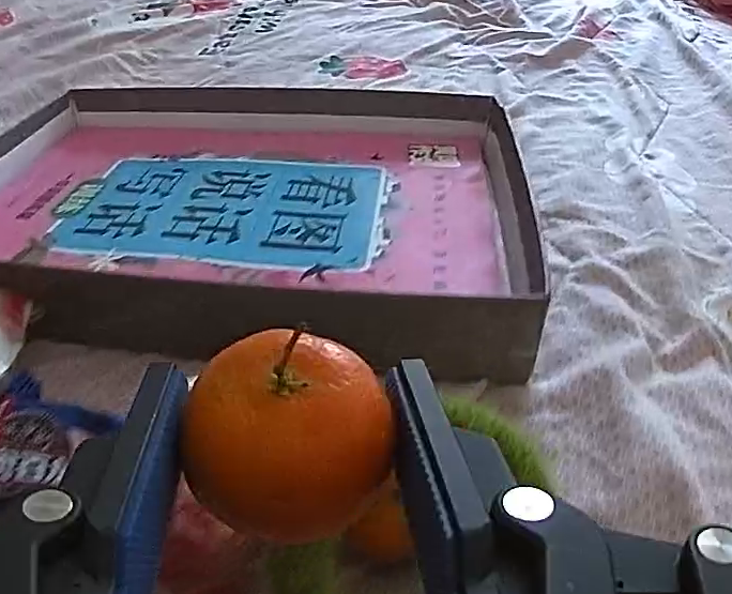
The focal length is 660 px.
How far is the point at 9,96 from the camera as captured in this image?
45.0 cm

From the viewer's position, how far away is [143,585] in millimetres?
76

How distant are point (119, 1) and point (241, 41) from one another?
0.761 ft

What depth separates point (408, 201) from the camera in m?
0.347

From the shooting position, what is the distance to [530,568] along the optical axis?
0.073 meters

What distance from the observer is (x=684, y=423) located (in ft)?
0.730

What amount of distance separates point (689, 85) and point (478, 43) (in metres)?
0.209

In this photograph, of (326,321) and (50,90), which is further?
(50,90)

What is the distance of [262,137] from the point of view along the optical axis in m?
0.418

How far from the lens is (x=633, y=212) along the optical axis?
34.8 centimetres

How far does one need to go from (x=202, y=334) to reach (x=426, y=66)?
1.262 feet

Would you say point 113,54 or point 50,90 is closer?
point 50,90

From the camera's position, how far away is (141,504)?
8.0 centimetres

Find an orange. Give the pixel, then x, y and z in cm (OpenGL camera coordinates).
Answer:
(287, 445), at (-1.2, -2.3, -10.0)

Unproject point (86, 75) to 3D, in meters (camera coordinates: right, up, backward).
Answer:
(-0.239, 0.187, -0.503)

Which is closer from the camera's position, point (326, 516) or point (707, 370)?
point (326, 516)

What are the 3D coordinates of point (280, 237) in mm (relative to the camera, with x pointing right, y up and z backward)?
(-41, 29, -314)

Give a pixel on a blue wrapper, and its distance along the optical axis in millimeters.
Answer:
[18,451], 182 millimeters

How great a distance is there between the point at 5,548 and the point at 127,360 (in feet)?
0.614
